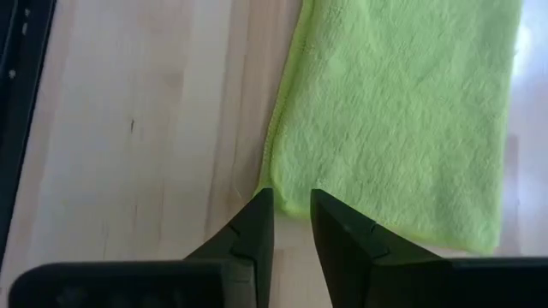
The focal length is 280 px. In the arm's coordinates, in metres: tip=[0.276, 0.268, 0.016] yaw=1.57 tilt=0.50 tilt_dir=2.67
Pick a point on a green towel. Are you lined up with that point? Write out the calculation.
Green towel: pixel (387, 129)
Going straight down, the gripper lands at: (287, 196)
Error right in the image ≈ 0.057 m
Error up in the image ≈ 0.034 m
Image right, in the arm's axes = (cos(yaw), sin(yaw)) = (cos(1.57), sin(1.57)) = (0.001, 1.000)
Image up, in the arm's axes = (-sin(yaw), cos(yaw)) = (-1.000, 0.001)
Move = error right · image right + error up · image up = 0.057 · (0.001, 1.000) + 0.034 · (-1.000, 0.001) = (-0.034, 0.057) m
Goal = tip + move = (0.276, 0.268) + (-0.034, 0.057) = (0.242, 0.325) m
Length of the move = √((-0.034)² + 0.057²) = 0.066 m
Lined up (within 0.02 m)? 0.066 ≥ 0.02, so no
